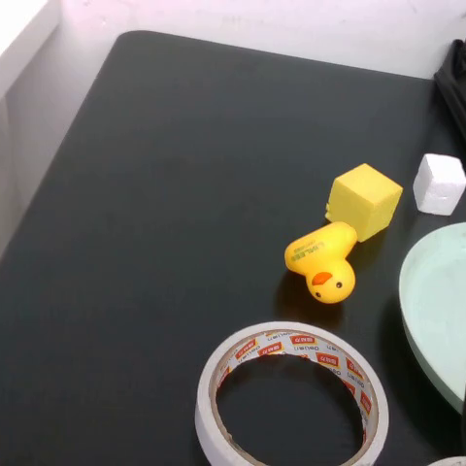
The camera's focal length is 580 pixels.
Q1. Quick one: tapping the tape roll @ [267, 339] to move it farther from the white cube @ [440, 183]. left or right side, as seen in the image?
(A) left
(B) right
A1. (B) right

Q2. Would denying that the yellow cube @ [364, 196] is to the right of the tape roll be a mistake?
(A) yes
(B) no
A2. (A) yes

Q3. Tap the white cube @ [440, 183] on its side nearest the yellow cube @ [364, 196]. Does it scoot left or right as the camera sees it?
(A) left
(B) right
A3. (B) right

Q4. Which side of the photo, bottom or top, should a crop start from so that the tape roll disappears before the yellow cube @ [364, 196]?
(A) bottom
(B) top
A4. (A) bottom

